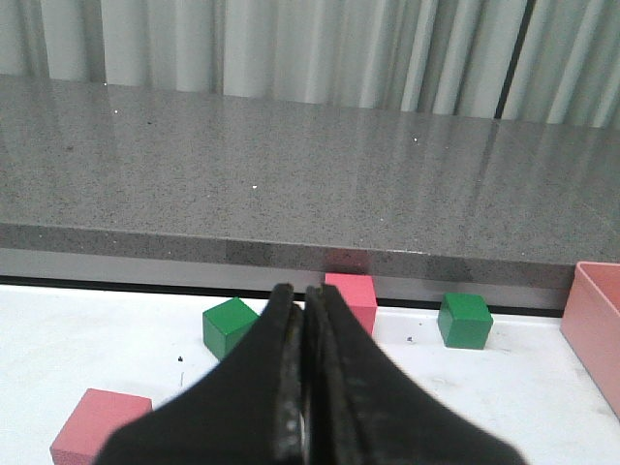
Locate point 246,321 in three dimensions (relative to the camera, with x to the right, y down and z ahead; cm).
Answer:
(-7.2, 12.4, 53.6)

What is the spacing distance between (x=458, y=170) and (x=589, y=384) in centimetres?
40.6

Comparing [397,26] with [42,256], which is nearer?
[42,256]

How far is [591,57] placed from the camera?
3.700 ft

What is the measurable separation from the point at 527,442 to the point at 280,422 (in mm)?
527

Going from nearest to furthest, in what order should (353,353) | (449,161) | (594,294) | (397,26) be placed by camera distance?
1. (353,353)
2. (594,294)
3. (449,161)
4. (397,26)

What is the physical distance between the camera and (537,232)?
68.1 cm

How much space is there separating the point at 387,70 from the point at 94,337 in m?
0.875

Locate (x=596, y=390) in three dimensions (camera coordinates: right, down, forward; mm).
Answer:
(331, 208, 555)

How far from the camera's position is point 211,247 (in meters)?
0.606

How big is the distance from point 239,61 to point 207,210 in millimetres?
573

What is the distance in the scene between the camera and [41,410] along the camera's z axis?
1.556 ft

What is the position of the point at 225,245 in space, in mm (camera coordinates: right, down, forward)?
(-109, 44, 604)

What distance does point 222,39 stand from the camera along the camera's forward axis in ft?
3.705

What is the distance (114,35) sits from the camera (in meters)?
1.091

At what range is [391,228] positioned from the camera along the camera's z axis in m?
0.655

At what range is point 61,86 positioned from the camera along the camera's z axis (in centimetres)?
109.3

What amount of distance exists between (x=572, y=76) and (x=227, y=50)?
81.4 centimetres

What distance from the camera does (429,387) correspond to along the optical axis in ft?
1.780

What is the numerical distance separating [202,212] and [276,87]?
0.609 meters

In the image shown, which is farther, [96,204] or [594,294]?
[96,204]

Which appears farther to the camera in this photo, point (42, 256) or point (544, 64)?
point (544, 64)

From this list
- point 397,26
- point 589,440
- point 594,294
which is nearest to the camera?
point 589,440
